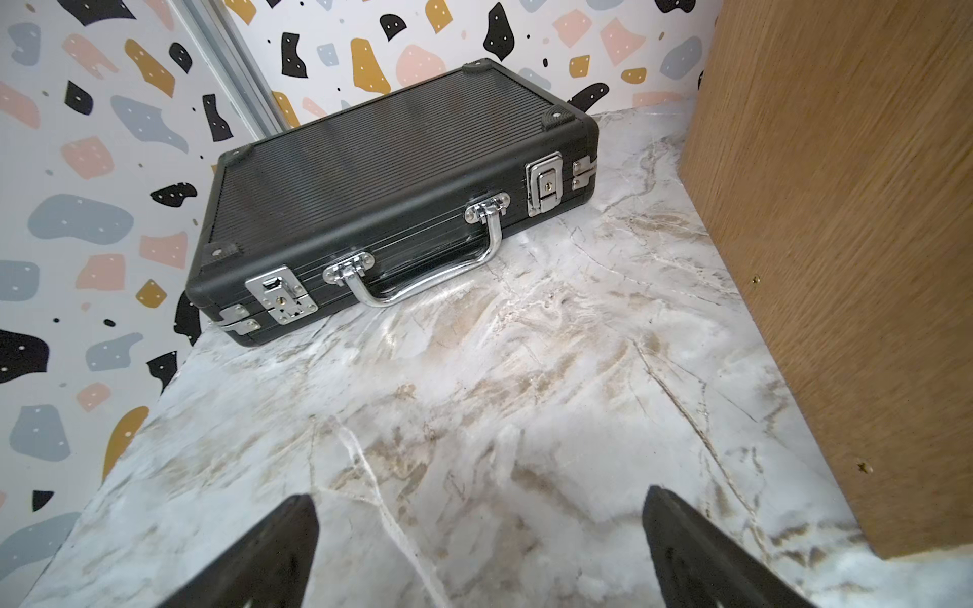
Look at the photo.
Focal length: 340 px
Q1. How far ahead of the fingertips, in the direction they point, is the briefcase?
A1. About 0.173 m.

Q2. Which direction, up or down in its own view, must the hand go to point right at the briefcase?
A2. Up.

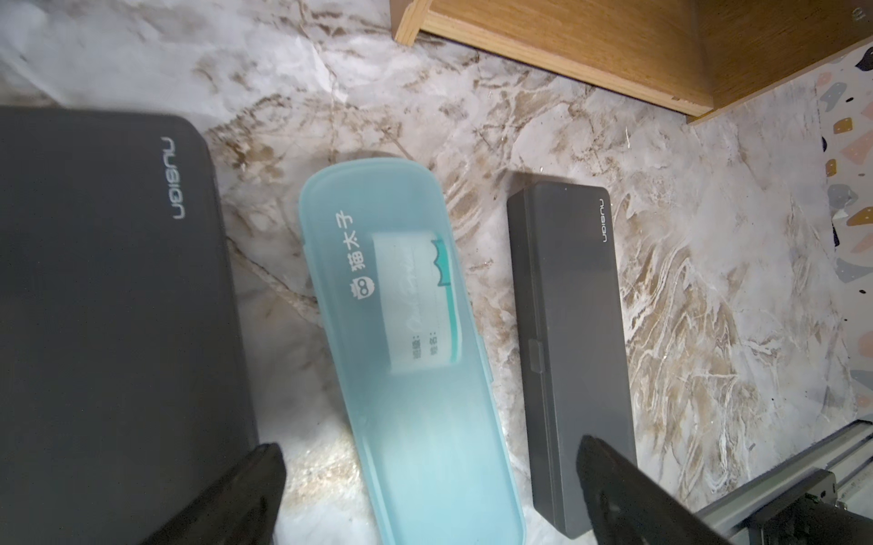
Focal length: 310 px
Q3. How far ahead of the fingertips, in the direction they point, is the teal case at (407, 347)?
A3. About 0.055 m.

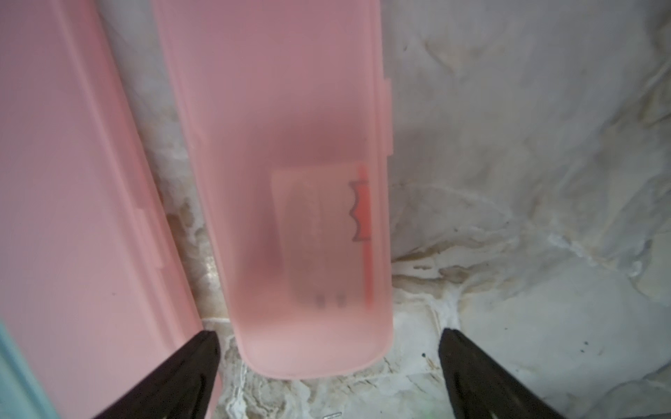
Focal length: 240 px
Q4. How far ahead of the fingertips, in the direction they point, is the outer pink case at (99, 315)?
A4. About 0.022 m.

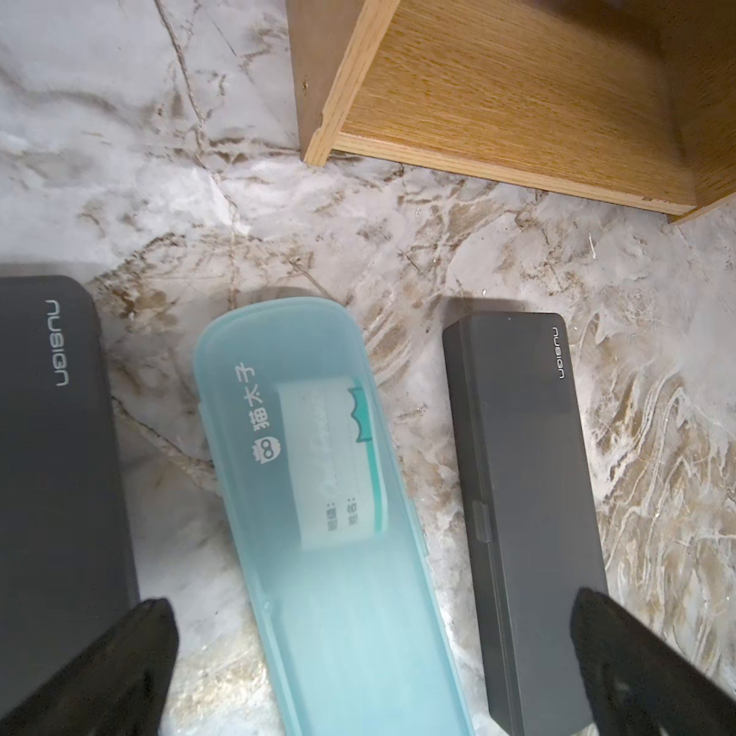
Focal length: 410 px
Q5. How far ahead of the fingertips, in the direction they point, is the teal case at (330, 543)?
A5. About 0.060 m.

